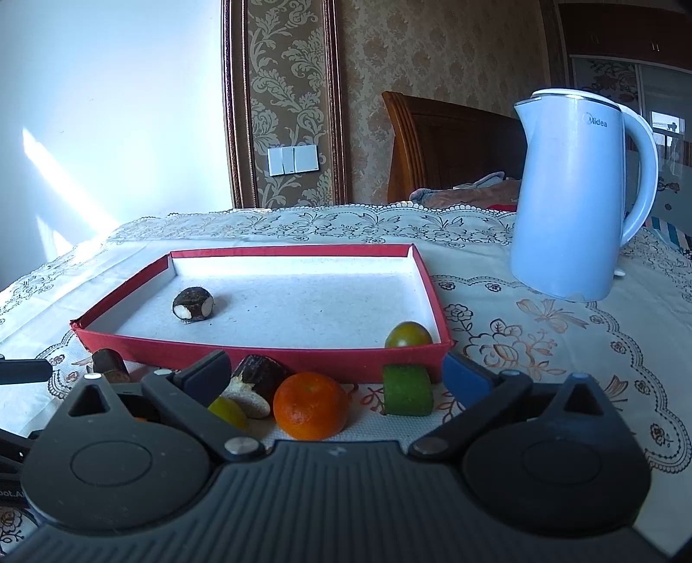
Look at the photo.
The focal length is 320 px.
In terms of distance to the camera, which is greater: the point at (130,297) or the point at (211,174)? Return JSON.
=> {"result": "point at (211,174)"}
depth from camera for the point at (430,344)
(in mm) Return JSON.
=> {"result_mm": 196}
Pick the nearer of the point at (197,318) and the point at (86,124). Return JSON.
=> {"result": "point at (197,318)"}
